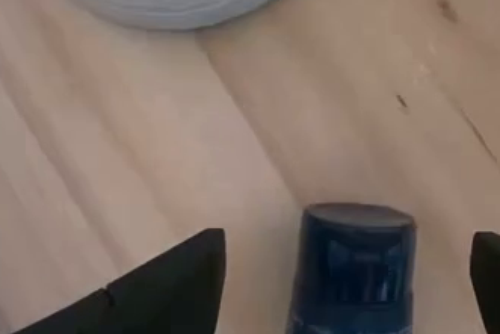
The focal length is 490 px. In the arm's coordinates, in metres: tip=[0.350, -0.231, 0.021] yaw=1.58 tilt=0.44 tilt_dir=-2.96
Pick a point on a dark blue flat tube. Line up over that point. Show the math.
Dark blue flat tube: at (346, 328)
Spot straight below the gripper: (359, 247)
Error right in the picture ≈ -0.003 m
Error up in the picture ≈ -0.019 m
Picture right, in the arm's axes = (cos(yaw), sin(yaw)) = (cos(1.58), sin(1.58)) = (-0.009, 1.000)
Picture up, in the arm's axes = (-sin(yaw), cos(yaw)) = (-1.000, -0.009)
Move = error right × picture right + error up × picture up = -0.003 × (-0.009, 1.000) + (-0.019) × (-1.000, -0.009) = (0.019, -0.003) m
Goal = tip + move = (0.350, -0.231) + (0.019, -0.003) = (0.369, -0.234) m
Length of the move = √(0.019² + (-0.003)²) = 0.019 m
Lined up already (within 0.02 m)? 0.019 < 0.02, so yes
